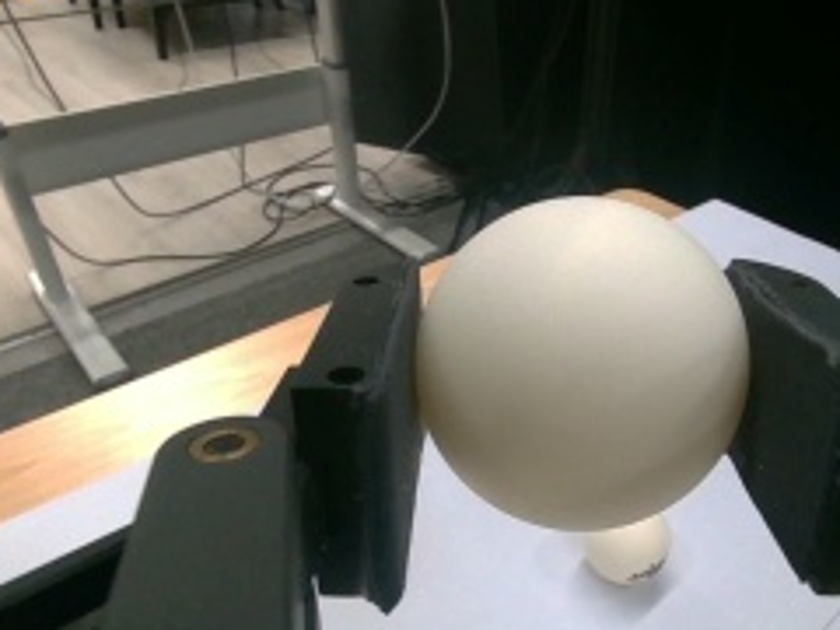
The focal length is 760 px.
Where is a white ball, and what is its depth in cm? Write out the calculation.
Pixel: (582, 355)
Edge pixels: (582, 197), (582, 526)
Size in the image = 526 - 197 = 329 px
Physical size ~ 4.5 cm
Distance from the camera = focal length * physical size / size in the image = 760 * 4.5 / 329 = 10.4 cm
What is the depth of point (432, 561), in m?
0.357
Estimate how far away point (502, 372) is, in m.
0.097
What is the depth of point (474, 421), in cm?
10.0
